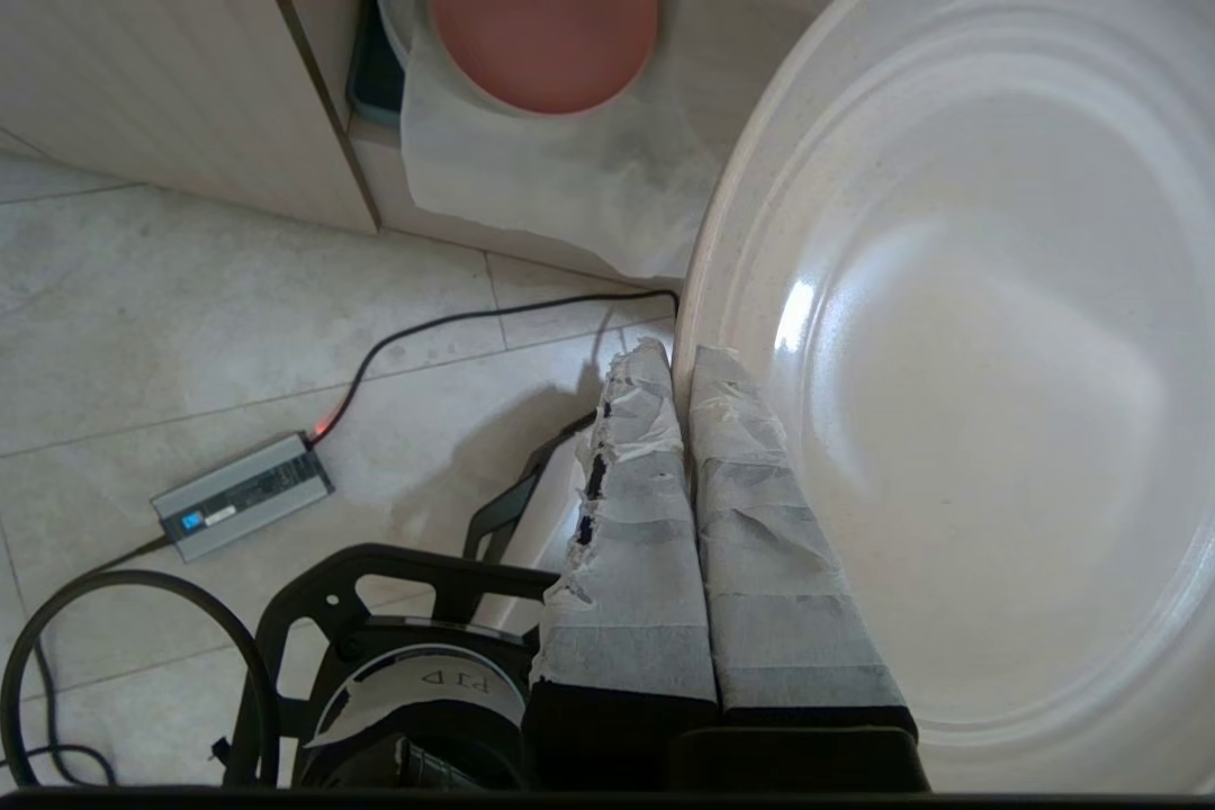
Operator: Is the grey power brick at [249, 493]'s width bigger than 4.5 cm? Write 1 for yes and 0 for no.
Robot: 1
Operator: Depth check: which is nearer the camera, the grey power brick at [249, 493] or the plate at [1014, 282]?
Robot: the plate
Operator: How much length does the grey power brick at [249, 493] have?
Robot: 22.9 cm
